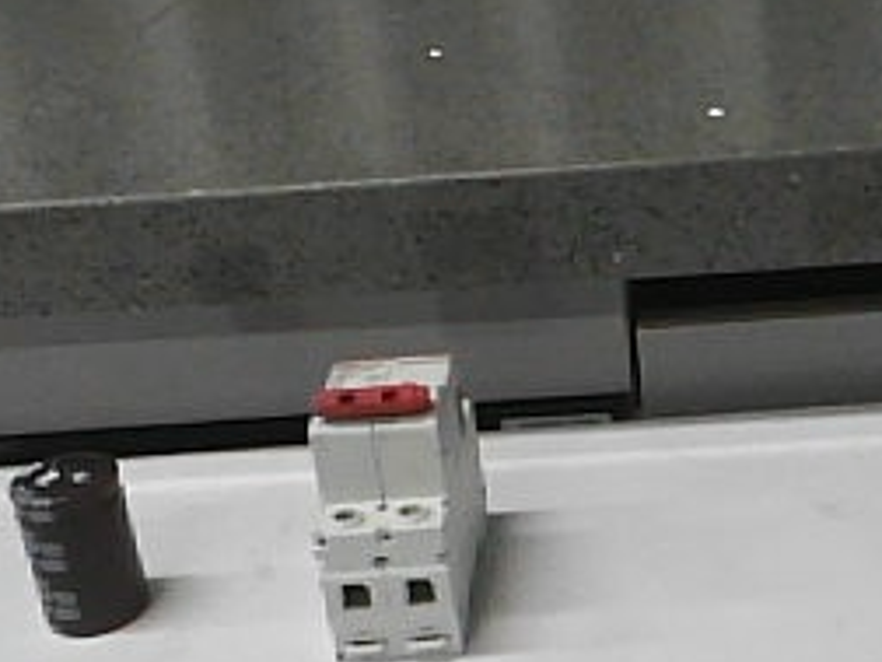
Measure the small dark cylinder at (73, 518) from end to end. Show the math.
Physical size ≈ 5.2 cm
Endpoints: (58, 456), (102, 633)
Size in the image = √((102 − 58)² + (633 − 456)²) = 182 px
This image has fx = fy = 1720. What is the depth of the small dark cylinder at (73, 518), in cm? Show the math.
Distance = focal length × physical size ÷ size in the image = 1720 × 5.2 ÷ 182 = 49.1 cm
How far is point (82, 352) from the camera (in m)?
0.587
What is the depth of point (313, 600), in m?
0.507
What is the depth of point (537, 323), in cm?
58.4
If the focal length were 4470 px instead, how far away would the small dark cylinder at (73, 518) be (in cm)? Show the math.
Distance = focal length × physical size ÷ size in the image = 4470 × 5.2 ÷ 182 = 127.7 cm
